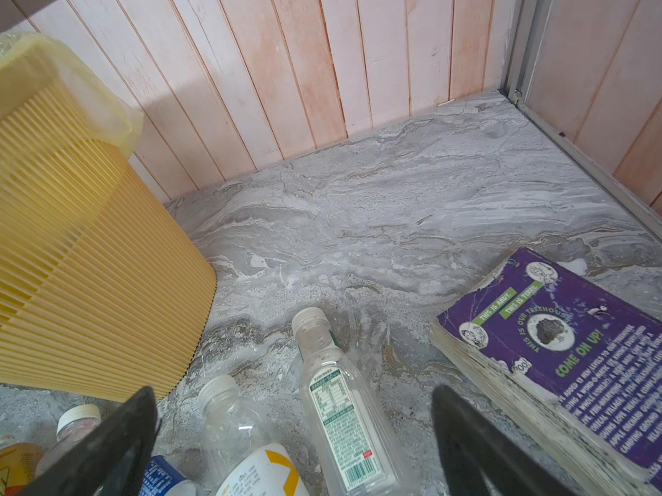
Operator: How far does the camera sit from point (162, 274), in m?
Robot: Approximately 0.300 meters.
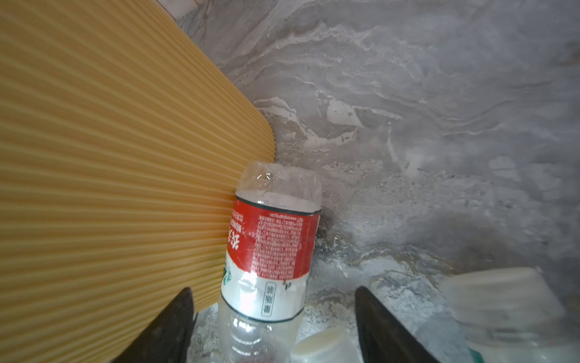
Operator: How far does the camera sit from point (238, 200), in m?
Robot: Approximately 0.136 meters.
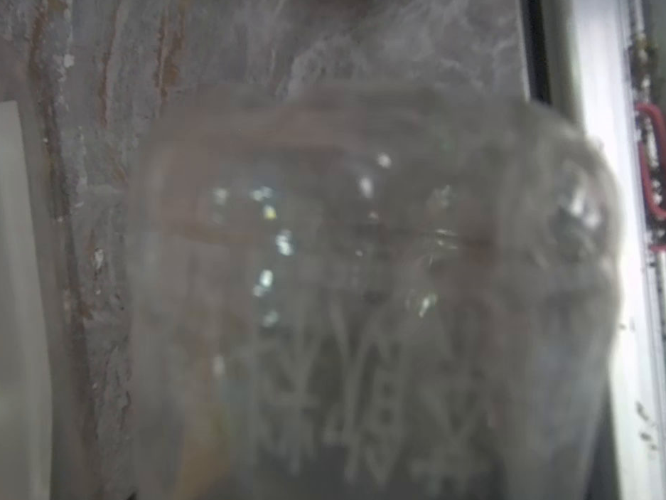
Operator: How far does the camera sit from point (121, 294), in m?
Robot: Approximately 0.123 meters.
